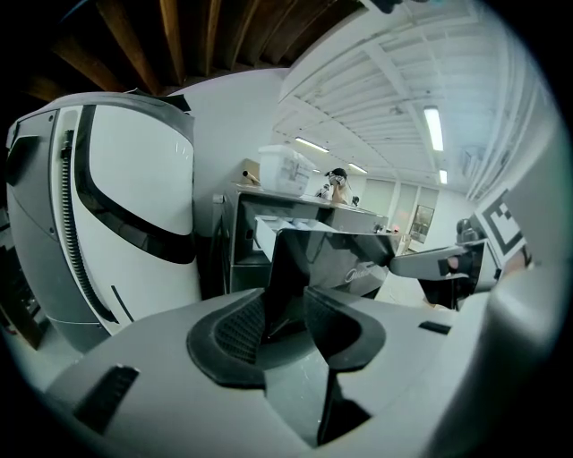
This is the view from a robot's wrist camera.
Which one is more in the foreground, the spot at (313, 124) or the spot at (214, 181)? The spot at (214, 181)
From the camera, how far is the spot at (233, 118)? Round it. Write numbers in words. One hundred twenty-three centimetres
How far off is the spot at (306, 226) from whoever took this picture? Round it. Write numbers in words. Twenty-nine centimetres
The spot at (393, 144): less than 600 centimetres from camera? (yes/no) Yes
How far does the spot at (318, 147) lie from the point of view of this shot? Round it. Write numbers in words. Three hundred seventy-one centimetres
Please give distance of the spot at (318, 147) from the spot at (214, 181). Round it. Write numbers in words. Three hundred forty-nine centimetres
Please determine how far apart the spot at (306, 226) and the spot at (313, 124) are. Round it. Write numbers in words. Three hundred fifty-seven centimetres
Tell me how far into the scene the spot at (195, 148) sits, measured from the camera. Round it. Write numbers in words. One hundred fourteen centimetres
